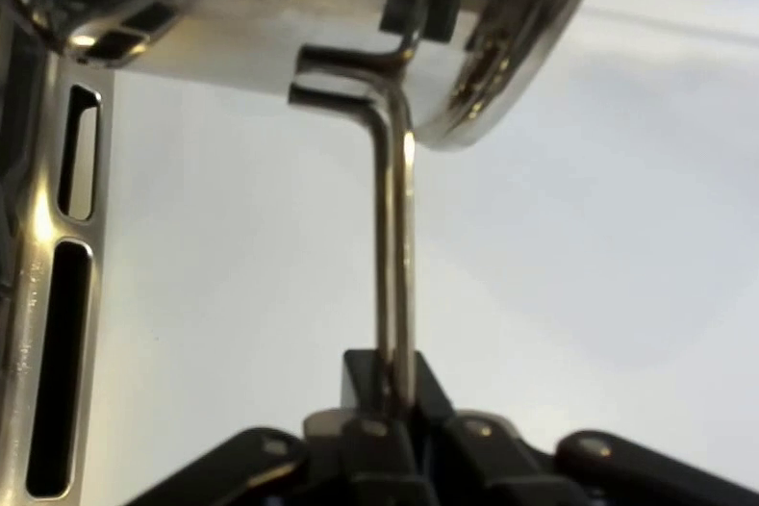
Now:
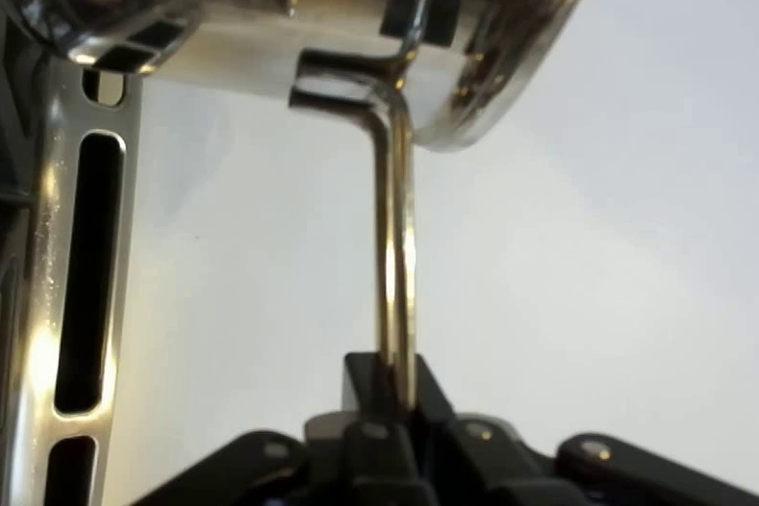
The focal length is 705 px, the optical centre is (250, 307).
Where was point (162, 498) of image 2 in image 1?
on the gripper
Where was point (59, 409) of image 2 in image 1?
[30, 493]
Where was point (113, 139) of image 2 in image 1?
[82, 249]
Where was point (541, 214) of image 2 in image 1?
[451, 303]
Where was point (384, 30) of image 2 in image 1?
moved
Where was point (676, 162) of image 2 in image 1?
[555, 255]
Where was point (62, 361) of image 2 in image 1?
[33, 450]
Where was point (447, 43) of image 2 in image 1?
moved
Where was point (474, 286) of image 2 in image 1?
hidden
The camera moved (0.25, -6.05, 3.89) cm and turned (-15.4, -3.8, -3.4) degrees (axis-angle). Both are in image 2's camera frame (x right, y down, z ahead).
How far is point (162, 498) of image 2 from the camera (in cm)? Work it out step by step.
Same point in image 1: it moves with the camera, so can't triangulate
Depth ≈ 10.5 cm
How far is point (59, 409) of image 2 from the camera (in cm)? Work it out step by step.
Same point in image 1: (30, 493)
Lens distortion: small
Corrected for the turn = (30, 493) rotated by (15.4, 3.8, 3.4) degrees = (82, 287)
Shift in y = 287 - 409 = -122 px
Pixels from centre = 287 - 307 = -20 px
Depth = (focal length · move down - pixels from centre · move ahead) / shift = (705 · (-6.05) - (-20) · 3.89) / (-122) = (-4265.25 - (-77.8)) / (-122) = -4187.45 / (-122) = 34.3 cm
